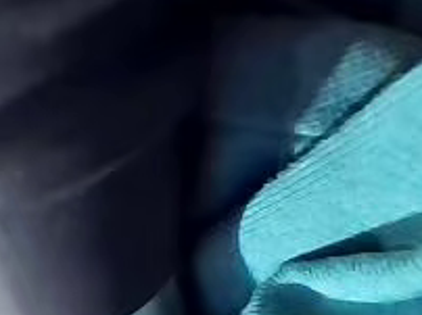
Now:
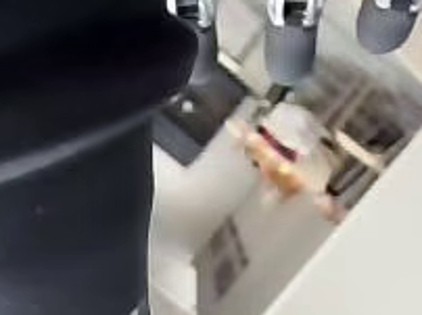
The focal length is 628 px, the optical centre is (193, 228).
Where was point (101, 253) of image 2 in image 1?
on the gripper
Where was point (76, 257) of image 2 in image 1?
on the gripper
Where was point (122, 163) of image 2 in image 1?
on the gripper
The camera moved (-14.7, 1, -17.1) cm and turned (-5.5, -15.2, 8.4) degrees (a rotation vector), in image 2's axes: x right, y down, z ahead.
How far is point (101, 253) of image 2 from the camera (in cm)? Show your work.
In image 1: it moves with the camera, so can't triangulate
Estimated depth ≈ 6.4 cm
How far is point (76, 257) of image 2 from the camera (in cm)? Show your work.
In image 1: it moves with the camera, so can't triangulate
Estimated depth ≈ 6.2 cm
